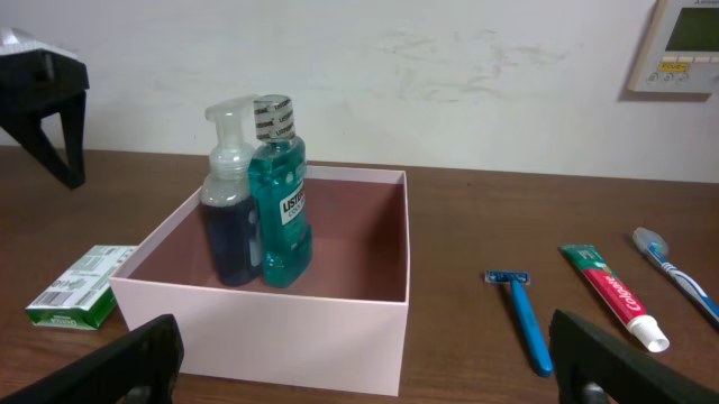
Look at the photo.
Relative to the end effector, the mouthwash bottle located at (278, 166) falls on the left.
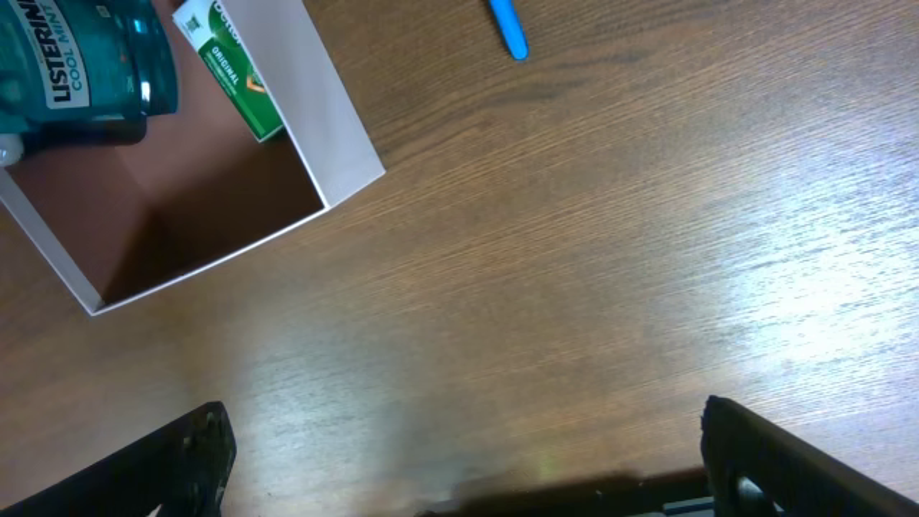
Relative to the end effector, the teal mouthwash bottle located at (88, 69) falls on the left.
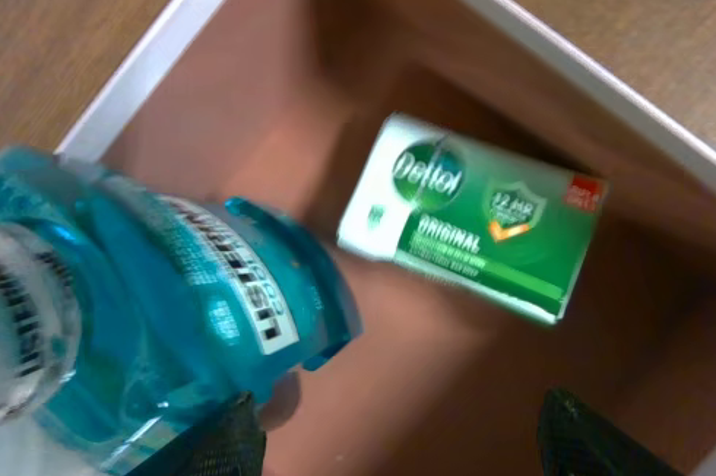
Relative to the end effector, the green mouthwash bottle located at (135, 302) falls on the left.
